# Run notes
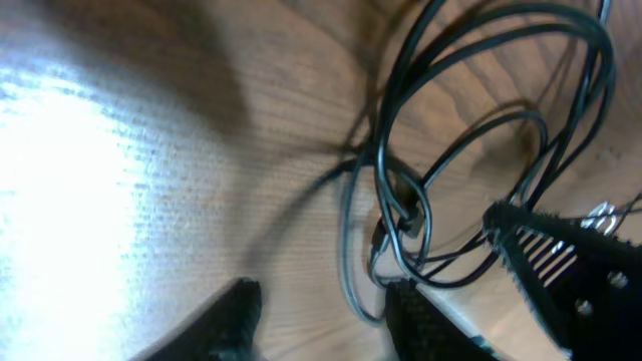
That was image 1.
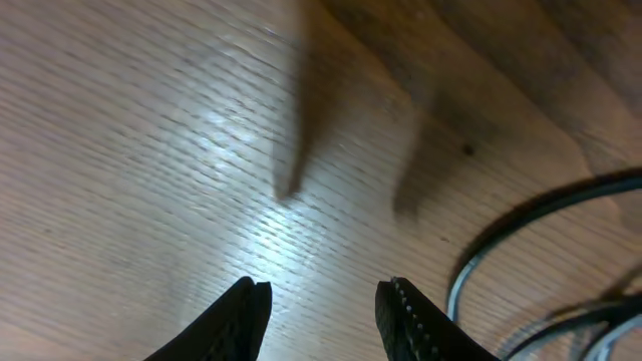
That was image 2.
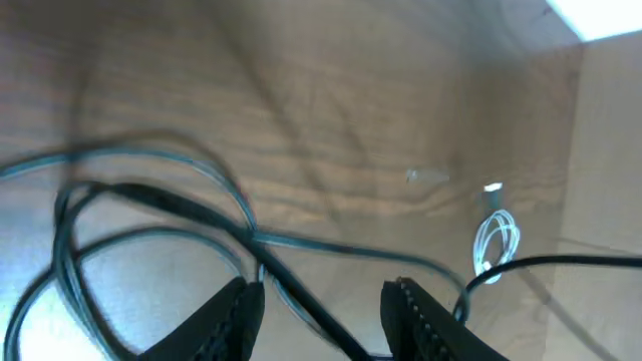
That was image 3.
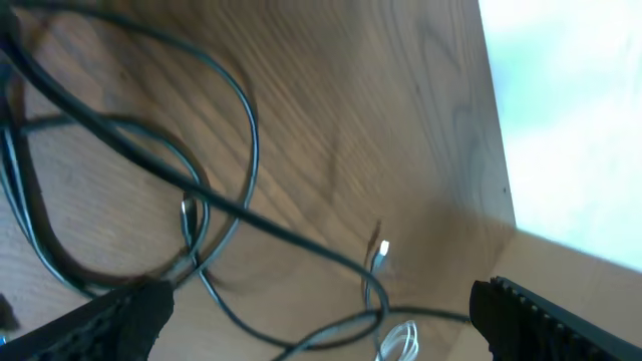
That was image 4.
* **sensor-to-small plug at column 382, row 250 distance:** 407 mm.
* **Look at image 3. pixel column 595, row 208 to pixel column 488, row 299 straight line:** 335 mm.
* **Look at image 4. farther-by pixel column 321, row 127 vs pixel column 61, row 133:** 115 mm.
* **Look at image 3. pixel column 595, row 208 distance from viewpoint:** 633 mm.
